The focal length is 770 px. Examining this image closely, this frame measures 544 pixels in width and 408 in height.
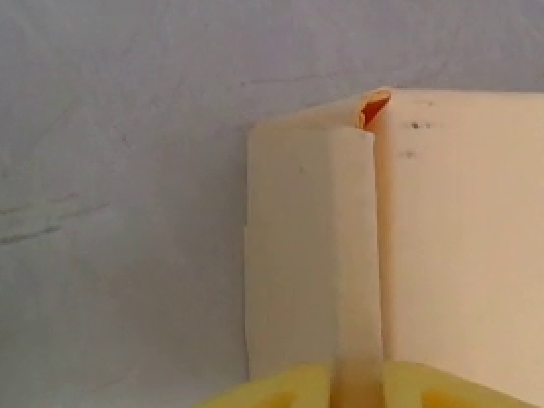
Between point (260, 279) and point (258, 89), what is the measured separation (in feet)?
0.104

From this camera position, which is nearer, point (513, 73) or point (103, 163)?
point (103, 163)

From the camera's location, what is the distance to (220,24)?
0.416ft

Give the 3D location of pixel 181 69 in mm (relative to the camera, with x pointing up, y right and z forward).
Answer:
(22, -14, 125)

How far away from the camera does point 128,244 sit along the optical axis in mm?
124

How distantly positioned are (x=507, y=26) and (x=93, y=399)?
0.334 feet

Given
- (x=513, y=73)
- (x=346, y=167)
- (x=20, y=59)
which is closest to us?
(x=346, y=167)

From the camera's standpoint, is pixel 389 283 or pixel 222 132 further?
pixel 222 132

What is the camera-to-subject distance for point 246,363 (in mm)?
132

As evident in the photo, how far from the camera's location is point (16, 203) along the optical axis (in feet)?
0.384

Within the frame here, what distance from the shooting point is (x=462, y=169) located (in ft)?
0.318

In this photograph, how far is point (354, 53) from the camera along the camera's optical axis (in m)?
0.136

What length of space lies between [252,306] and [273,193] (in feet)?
0.079

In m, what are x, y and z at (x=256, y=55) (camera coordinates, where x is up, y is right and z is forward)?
(0.025, -0.003, 0.129)

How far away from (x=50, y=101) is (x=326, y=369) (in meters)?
0.059

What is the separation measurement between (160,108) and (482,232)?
0.055 meters

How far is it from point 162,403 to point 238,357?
0.045 ft

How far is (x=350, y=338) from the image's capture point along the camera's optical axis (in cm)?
9.0

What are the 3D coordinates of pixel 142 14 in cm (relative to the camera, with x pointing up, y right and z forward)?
(3.0, -2.0, 12.2)

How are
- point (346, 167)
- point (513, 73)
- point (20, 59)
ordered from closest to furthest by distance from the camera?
point (346, 167)
point (20, 59)
point (513, 73)

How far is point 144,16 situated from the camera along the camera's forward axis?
4.80 inches

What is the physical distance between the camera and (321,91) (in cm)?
13.4
